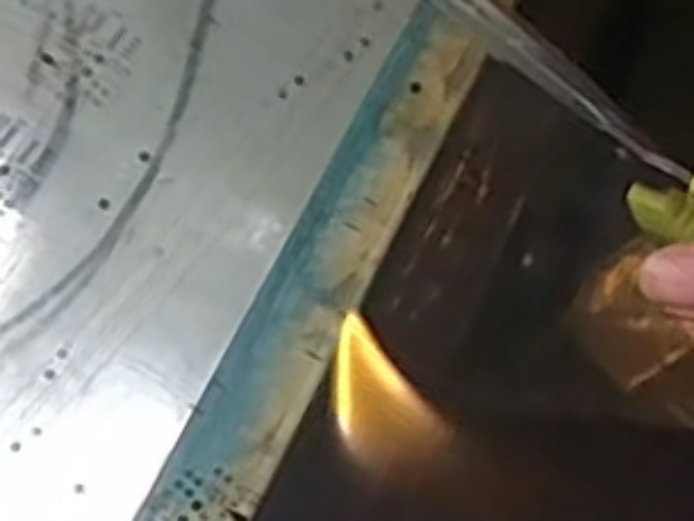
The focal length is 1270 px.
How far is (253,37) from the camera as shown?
52.1 cm

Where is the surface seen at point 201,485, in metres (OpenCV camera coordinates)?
(-0.030, 0.048, 0.280)

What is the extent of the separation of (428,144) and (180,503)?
0.345 ft

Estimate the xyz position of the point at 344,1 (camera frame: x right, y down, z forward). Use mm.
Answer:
(-1, -109, 536)

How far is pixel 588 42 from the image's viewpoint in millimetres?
1458

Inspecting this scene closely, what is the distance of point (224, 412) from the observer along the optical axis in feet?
0.954

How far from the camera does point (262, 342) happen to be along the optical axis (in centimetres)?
29.8

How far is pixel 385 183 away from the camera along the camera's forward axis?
0.315 meters

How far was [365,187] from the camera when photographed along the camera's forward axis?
1.029 feet

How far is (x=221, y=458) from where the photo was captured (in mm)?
286

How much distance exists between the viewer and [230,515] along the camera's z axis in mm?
277

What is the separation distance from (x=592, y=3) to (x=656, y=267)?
1207mm

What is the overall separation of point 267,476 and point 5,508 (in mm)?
53

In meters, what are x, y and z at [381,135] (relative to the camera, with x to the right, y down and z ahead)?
(0.009, -0.031, 0.319)

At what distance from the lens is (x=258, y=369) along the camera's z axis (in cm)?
29.6
